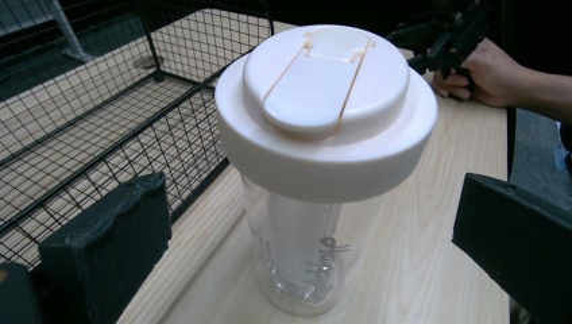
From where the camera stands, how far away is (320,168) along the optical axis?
0.09 meters

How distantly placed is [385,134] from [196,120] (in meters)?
0.31

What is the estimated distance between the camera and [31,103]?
39.2 cm

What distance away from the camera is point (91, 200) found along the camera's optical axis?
0.917ft

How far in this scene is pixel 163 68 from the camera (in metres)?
0.47

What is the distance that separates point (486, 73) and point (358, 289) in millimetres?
309

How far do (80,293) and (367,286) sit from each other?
21.3cm

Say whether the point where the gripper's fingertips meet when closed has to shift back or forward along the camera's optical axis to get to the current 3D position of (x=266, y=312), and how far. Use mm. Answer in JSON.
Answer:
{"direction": "forward", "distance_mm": 102}

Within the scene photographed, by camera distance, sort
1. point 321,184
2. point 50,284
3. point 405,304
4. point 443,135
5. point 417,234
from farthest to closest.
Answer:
point 443,135 → point 417,234 → point 405,304 → point 321,184 → point 50,284

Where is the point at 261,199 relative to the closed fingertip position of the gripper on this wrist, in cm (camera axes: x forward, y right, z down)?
(0.9, -2.0, 0.8)

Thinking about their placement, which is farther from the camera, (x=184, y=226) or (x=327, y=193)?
(x=184, y=226)

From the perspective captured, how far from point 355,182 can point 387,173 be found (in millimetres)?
11

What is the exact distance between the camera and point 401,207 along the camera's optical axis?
279 mm

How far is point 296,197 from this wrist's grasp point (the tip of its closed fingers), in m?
0.02

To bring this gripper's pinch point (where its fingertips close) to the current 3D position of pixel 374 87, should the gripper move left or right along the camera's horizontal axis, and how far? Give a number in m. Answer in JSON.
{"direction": "right", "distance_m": 0.020}

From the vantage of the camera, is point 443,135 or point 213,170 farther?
point 443,135

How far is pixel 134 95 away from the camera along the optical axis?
16.14 inches

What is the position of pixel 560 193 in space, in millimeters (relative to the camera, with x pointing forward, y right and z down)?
(1071, 1010, 116)

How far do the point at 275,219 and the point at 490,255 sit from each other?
7.6 cm

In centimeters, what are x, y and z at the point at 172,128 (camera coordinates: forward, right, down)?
(35.4, -13.8, -4.0)

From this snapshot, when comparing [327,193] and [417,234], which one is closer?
[327,193]

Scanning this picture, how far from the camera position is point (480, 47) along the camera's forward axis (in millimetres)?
354

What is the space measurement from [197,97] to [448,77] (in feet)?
1.10

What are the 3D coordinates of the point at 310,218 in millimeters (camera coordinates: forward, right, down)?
(114, 10, 22)

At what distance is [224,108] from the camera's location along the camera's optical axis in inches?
4.04

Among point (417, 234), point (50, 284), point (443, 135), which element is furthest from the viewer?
point (443, 135)

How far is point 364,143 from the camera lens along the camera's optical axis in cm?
9.1
